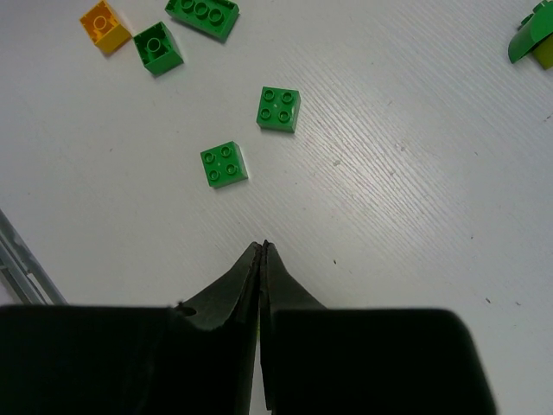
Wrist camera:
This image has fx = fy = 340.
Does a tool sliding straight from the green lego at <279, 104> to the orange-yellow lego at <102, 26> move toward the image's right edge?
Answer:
No
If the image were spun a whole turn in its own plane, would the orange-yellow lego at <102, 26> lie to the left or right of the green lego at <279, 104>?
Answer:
Left
